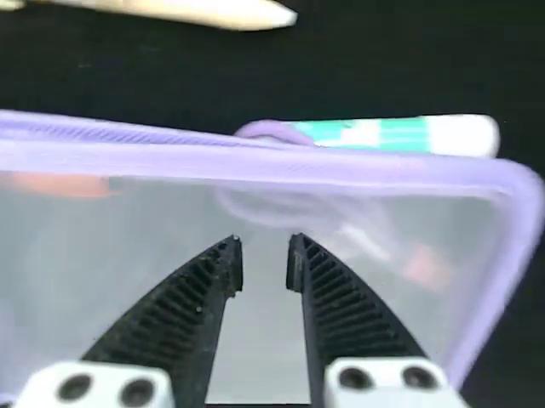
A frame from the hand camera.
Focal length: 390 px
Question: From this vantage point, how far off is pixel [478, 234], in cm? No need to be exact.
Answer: 17 cm

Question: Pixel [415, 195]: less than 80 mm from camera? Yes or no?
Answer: No

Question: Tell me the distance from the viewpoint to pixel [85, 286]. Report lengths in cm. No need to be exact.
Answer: 18 cm

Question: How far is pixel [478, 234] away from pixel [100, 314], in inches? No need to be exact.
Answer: 7 in

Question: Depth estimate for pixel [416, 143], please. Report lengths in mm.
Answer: 151 mm

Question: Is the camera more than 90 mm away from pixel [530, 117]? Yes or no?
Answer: Yes

